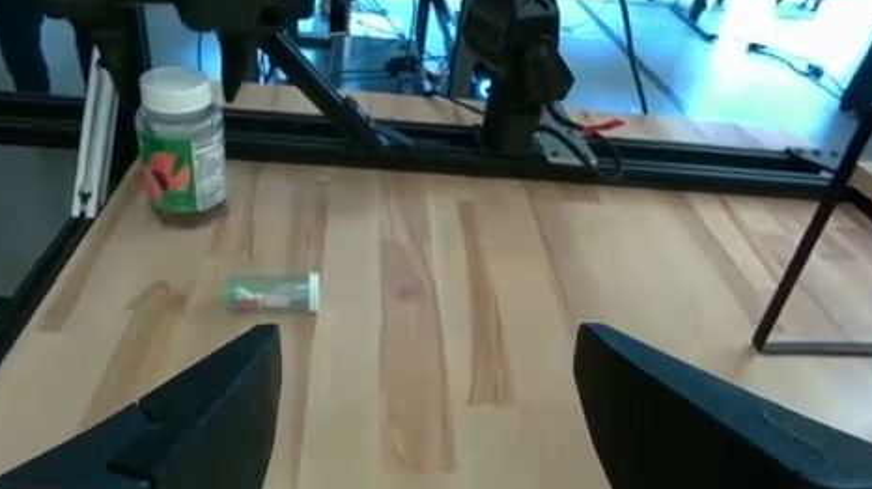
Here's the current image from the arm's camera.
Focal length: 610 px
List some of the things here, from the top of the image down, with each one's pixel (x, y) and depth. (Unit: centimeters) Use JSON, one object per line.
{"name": "clear plastic jar", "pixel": [180, 127], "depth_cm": 43.9}
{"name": "small clear plastic tube", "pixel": [290, 292], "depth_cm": 41.6}

